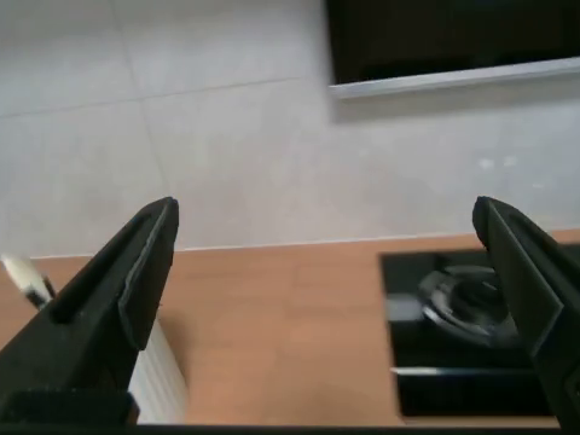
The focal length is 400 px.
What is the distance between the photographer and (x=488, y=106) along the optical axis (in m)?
0.836

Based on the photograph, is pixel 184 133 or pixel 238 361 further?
pixel 184 133

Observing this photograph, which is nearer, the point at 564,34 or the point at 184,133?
the point at 564,34

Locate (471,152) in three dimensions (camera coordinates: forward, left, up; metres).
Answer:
(0.885, -0.414, 0.147)

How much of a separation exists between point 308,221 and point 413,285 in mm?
327

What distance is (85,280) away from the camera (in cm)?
8.6

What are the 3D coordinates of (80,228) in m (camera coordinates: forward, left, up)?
(1.100, 0.580, -0.032)

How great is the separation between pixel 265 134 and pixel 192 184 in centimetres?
23.0

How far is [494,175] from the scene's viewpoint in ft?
2.973

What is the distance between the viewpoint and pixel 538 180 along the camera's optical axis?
35.47 inches

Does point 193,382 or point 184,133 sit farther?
point 184,133

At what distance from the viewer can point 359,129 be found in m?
0.886

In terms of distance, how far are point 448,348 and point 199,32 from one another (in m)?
0.772

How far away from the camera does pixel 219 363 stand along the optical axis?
678mm

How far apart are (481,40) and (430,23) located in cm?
10.2

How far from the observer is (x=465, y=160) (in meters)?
0.896

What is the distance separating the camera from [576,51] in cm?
69.8

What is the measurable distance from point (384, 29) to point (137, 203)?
0.713 metres

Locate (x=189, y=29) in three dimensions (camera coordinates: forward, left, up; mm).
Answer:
(822, 210, 392)

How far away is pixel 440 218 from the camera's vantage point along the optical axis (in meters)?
0.971

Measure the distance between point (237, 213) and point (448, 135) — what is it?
0.542m
